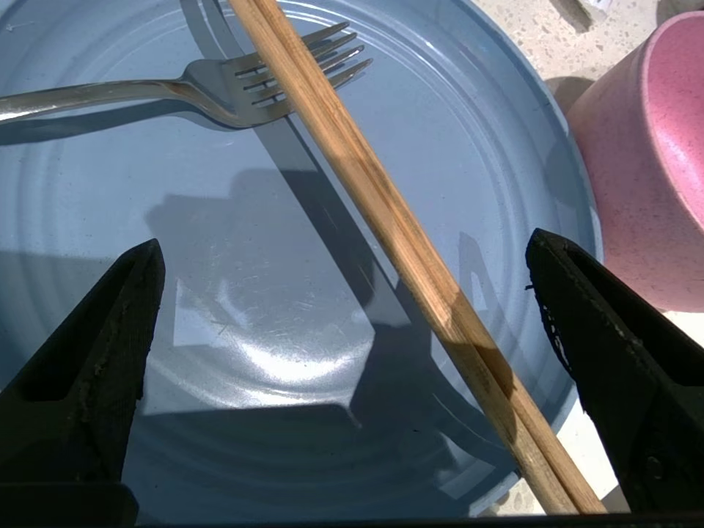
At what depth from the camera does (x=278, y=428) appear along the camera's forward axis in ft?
0.456

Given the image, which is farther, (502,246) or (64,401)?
(502,246)

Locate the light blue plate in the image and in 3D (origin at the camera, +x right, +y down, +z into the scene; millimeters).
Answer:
(66, 221), at (-85, -13, 132)

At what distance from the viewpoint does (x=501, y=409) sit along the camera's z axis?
134 mm

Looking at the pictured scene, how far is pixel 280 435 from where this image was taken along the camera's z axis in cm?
13.8

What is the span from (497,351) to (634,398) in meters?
0.058

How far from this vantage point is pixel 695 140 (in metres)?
0.235

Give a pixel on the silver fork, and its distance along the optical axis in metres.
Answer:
(31, 106), 0.122 metres

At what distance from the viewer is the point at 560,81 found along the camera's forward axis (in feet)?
0.781

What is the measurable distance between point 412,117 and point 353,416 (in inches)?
4.80

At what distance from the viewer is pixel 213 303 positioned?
0.475 ft

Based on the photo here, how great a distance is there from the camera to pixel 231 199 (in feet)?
0.520

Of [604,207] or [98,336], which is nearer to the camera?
[98,336]

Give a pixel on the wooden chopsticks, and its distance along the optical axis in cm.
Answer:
[390,221], 14.2 cm

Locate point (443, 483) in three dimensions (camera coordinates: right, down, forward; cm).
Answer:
(2.7, 6.6, 14.2)

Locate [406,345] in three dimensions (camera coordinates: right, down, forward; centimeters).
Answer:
(1.8, 2.8, 16.2)

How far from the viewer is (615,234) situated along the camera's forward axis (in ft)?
0.618

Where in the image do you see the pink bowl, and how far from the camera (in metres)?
(690,147), 0.237 metres

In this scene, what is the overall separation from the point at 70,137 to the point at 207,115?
0.046 metres

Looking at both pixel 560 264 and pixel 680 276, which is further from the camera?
pixel 680 276

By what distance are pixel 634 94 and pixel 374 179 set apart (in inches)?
3.78
